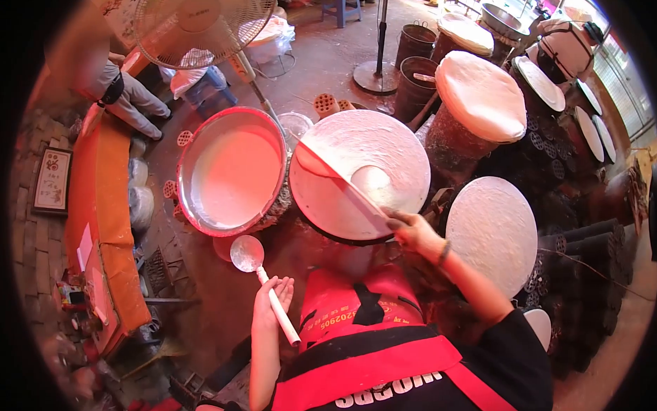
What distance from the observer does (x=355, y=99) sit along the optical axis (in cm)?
155.3

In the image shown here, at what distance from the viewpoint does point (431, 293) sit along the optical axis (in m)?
1.03

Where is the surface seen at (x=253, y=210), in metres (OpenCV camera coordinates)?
(-0.301, 0.017, 0.829)

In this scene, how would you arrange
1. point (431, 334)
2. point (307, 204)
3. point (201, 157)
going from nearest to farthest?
point (431, 334), point (307, 204), point (201, 157)

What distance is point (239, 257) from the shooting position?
21.29 inches

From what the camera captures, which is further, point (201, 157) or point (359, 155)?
point (201, 157)

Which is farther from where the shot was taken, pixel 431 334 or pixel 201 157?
pixel 201 157

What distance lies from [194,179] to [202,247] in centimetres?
80.6

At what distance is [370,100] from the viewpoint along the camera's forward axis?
1548 mm

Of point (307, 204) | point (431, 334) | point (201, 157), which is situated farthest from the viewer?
point (201, 157)

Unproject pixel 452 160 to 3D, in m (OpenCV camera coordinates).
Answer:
(0.527, -0.198, 0.806)

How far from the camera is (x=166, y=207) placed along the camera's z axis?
58.28 inches

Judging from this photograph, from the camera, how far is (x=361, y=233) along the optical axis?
523 millimetres

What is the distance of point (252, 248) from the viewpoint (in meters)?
0.55

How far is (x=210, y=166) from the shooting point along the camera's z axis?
86.8cm

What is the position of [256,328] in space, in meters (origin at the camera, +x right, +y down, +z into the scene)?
(-0.147, 0.243, 0.364)

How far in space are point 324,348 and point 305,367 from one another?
0.04 m

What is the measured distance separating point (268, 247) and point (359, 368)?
3.677ft

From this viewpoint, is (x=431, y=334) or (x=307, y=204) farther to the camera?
(x=307, y=204)

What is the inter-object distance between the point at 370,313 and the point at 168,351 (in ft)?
6.64

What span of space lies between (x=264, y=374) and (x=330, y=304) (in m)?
0.23

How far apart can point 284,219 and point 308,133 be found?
782 millimetres

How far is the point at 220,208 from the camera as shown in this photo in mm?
840
